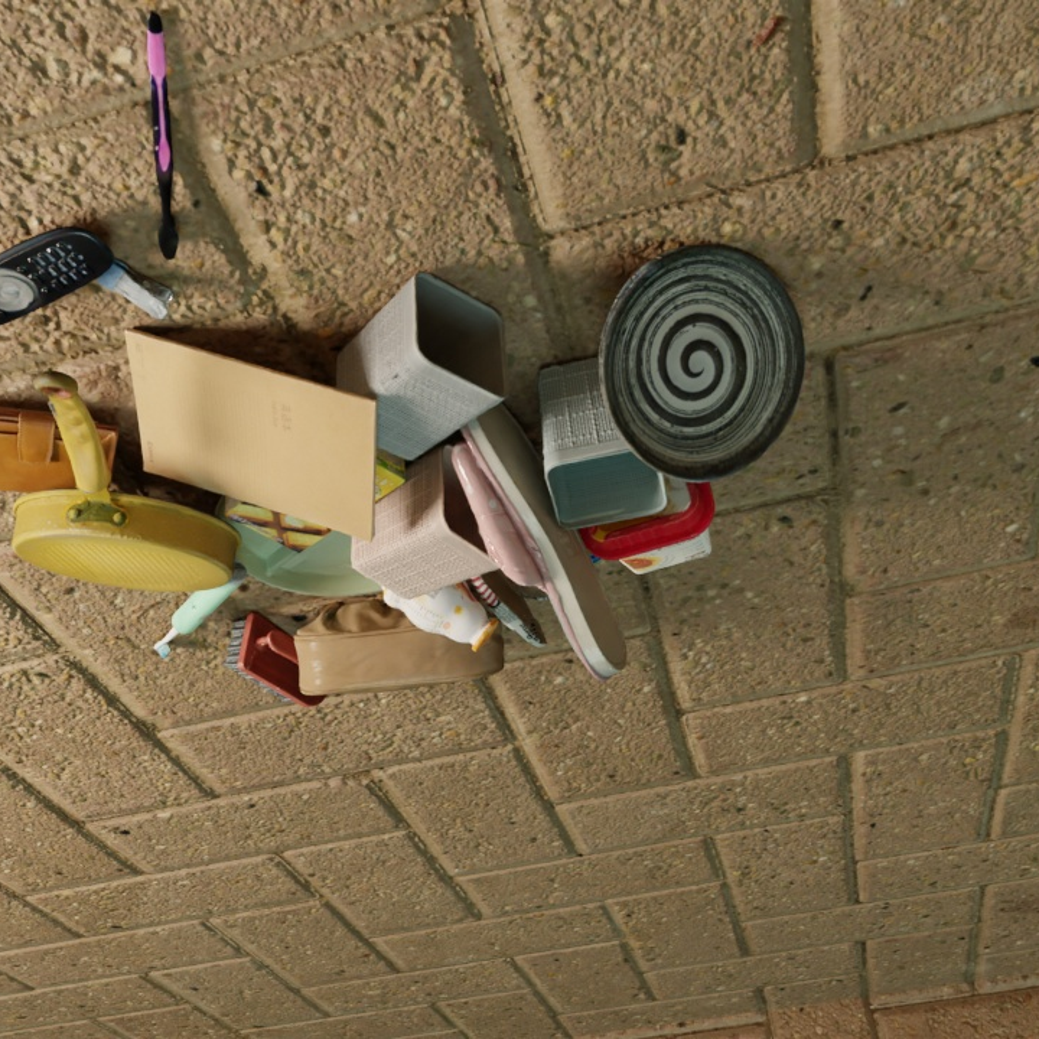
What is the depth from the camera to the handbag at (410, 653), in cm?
131.4
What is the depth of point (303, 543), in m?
1.20
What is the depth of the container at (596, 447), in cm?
107.7
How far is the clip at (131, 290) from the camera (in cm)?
97.8
